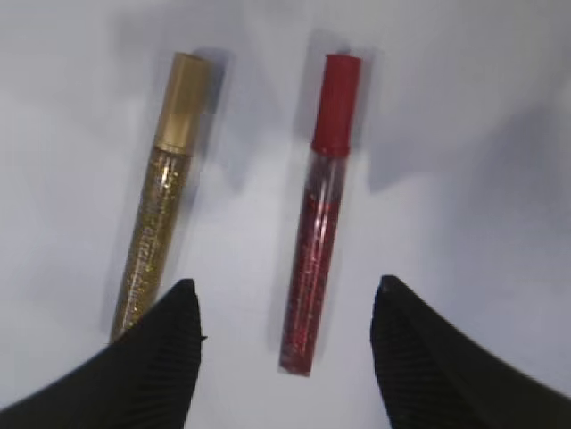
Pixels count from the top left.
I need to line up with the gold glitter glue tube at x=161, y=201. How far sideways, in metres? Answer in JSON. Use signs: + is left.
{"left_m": 0.044}

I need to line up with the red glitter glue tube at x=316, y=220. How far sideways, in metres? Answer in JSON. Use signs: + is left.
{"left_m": -0.013}

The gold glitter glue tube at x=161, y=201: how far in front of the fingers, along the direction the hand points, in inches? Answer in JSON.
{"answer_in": 1.8}

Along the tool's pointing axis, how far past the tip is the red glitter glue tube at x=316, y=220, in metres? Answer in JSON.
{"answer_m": 0.041}

